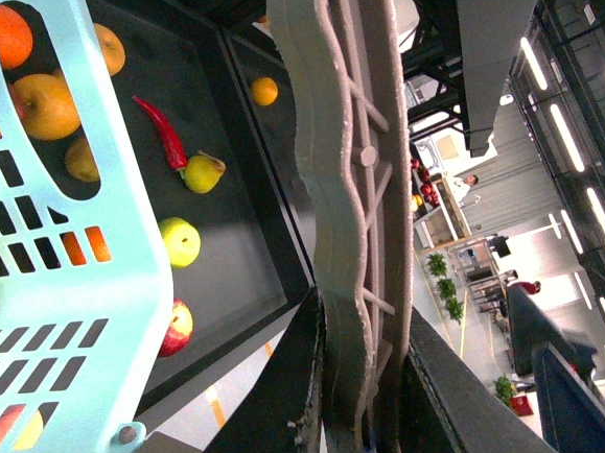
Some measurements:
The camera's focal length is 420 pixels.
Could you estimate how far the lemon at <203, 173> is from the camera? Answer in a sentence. Along the camera's viewing axis, the lemon at <203, 173> is 738 mm out.
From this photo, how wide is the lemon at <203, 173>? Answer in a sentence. To grasp the lemon at <203, 173>, the gripper must open about 60 mm.
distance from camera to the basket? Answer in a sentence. From where the picture was taken, the basket is about 240 mm away.
